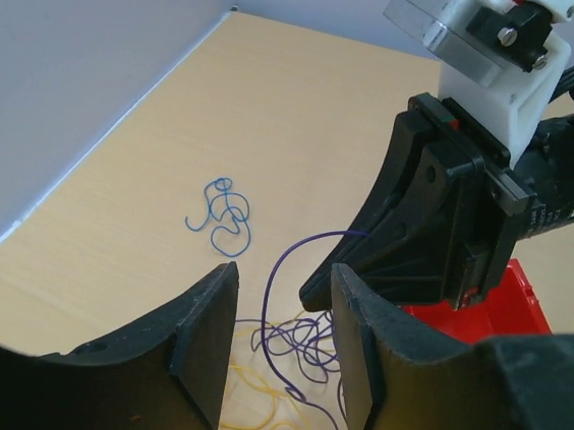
what depth is pixel 354,332 at
Answer: 86 millimeters
what depth is pixel 205,261 at
Answer: 459 millimeters
what depth is pixel 561,16 at
Answer: 130 millimeters
what depth is pixel 218,280 at
Answer: 120 millimeters
what depth is pixel 382,141 at
Answer: 557 millimeters
